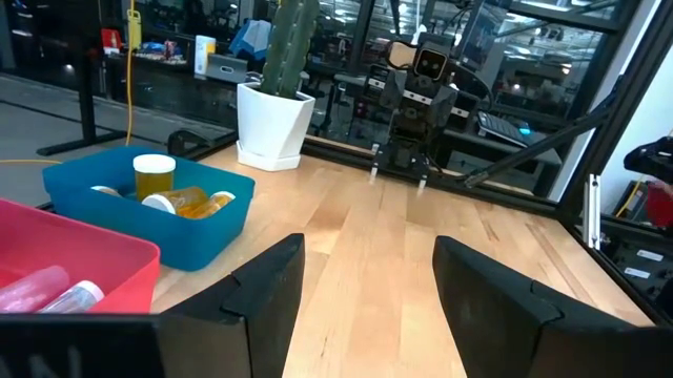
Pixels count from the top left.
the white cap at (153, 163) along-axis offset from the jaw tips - 31.2 cm
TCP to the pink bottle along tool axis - 12.5 cm
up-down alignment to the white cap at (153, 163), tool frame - down: 5.4 cm
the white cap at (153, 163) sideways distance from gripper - left: 24.4 cm
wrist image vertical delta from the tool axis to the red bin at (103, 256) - down: 9.2 cm
